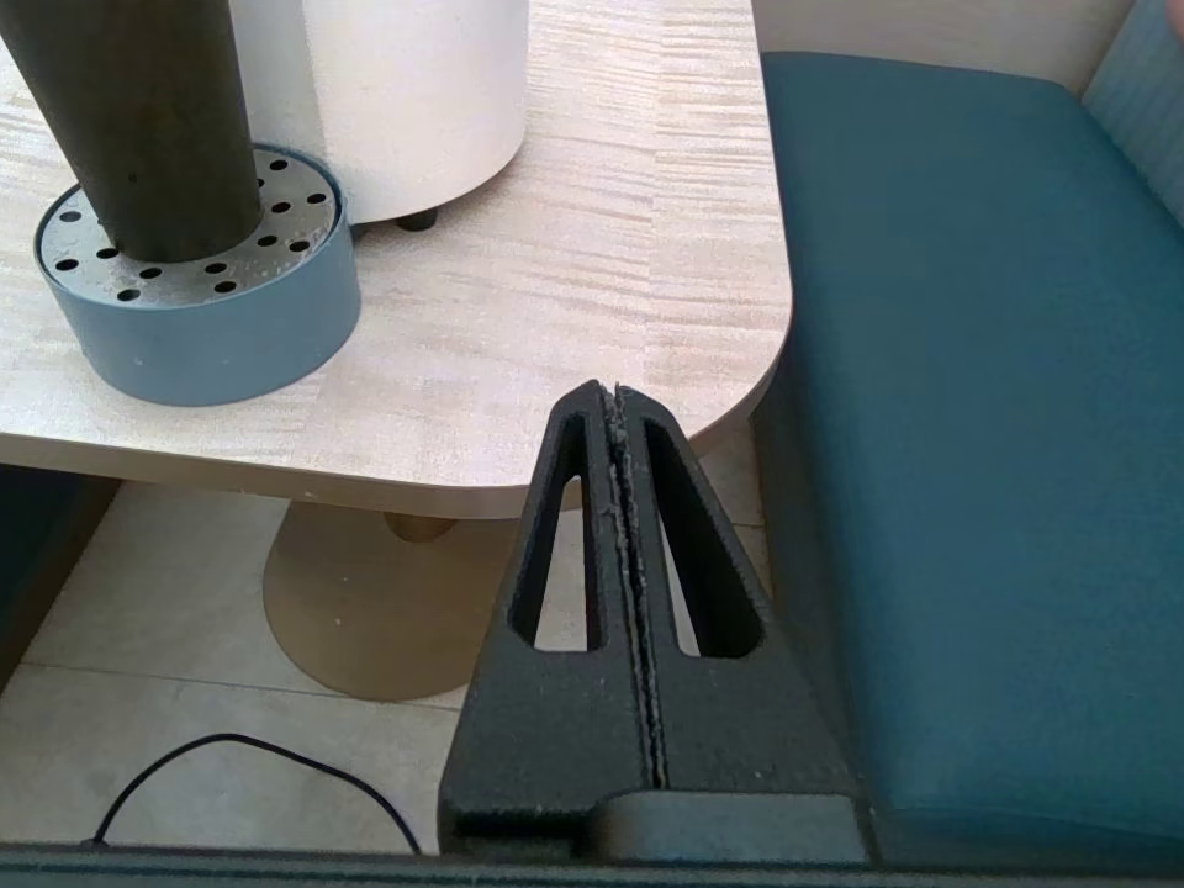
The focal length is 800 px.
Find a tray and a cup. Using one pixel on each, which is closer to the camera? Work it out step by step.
Tray: at (216, 326), depth ≈ 29.5 cm
Cup: at (137, 123), depth ≈ 26.3 cm
Compare the depths: 26.3 < 29.5
Answer: cup
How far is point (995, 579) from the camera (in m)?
0.638
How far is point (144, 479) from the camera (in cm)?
31.7
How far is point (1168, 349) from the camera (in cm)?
83.4
